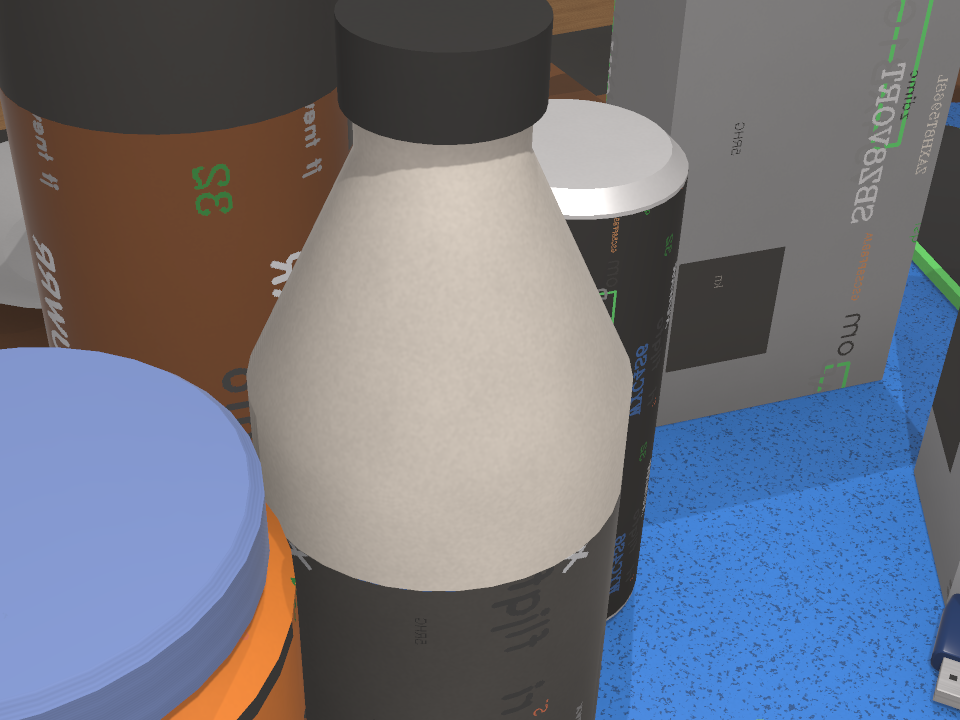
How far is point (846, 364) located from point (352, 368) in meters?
0.288

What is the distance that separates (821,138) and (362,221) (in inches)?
9.14

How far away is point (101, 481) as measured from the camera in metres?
0.186

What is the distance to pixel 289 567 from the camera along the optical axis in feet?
0.657

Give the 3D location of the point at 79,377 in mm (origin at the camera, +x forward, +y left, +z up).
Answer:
(206, 62, -3)

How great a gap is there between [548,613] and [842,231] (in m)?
0.233

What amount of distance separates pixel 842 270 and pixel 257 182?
21.7cm

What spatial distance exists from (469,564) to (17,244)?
35.9 centimetres

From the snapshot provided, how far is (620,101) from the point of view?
39.3 cm

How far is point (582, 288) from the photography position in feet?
0.659

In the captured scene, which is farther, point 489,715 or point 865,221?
point 865,221

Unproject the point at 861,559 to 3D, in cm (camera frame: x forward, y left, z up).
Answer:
(38.1, -11.0, -5.7)

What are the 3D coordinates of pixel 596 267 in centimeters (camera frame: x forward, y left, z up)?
(28.4, -2.5, 2.0)

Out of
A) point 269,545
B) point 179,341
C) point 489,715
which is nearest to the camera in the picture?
point 269,545

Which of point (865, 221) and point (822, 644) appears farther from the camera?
point (865, 221)

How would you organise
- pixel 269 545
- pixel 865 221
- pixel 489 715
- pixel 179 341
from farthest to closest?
pixel 865 221, pixel 179 341, pixel 489 715, pixel 269 545

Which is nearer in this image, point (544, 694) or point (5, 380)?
point (5, 380)

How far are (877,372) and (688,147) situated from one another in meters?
0.127

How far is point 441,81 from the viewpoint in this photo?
0.172m

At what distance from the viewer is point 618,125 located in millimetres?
302

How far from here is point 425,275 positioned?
186mm

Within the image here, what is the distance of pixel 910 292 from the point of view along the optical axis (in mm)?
500

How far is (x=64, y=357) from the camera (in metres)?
0.210
